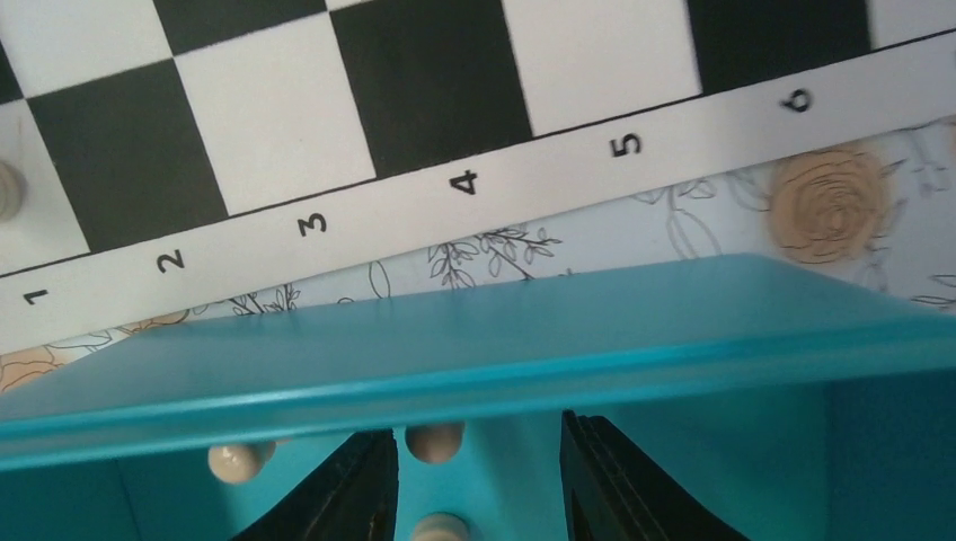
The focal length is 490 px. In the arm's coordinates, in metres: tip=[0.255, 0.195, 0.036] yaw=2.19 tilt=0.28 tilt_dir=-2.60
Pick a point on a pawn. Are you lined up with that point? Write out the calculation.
Pawn: pixel (434, 442)
Spot straight below the gripper: (489, 393)
Gap right in the picture: about -0.012 m
Gap up in the picture: about 0.001 m
Picture right, in the arm's axes = (cos(yaw), sin(yaw)) = (cos(2.19), sin(2.19)) = (-0.580, 0.814)
Picture up, in the arm's axes = (-sin(yaw), cos(yaw)) = (-0.814, -0.580)
Move = gap right * picture right + gap up * picture up = -0.012 * (-0.580, 0.814) + 0.001 * (-0.814, -0.580) = (0.006, -0.010) m
Goal = tip + move = (0.255, 0.195) + (0.006, -0.010) = (0.261, 0.185) m
Length of the move = sqrt(0.006^2 + (-0.010)^2) = 0.012 m
Lined up (within 0.02 m)? 0.012 < 0.02, so yes
